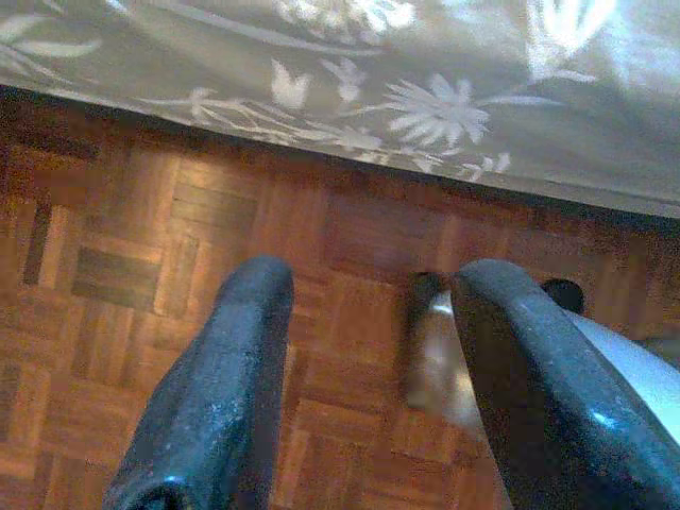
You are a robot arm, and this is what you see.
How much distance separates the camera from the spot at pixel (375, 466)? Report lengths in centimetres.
about 69.9 centimetres

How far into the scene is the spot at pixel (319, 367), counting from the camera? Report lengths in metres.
about 0.674 metres

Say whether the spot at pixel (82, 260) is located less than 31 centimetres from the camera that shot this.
no

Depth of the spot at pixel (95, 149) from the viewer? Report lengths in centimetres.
about 63.3 centimetres

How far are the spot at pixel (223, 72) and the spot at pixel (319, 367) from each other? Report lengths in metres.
about 0.471 metres

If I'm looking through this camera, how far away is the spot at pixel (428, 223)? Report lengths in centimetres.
about 65.0 centimetres

